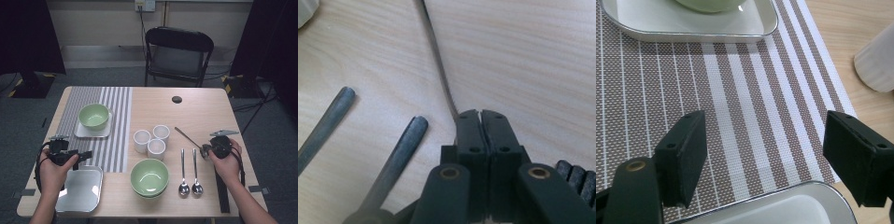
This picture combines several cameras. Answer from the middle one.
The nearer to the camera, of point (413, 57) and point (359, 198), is point (359, 198).
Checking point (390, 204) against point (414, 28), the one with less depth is point (390, 204).
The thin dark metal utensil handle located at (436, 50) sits 15.7 cm from the camera.
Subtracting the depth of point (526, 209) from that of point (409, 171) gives 6.2 cm.
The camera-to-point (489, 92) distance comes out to 14.2 cm.
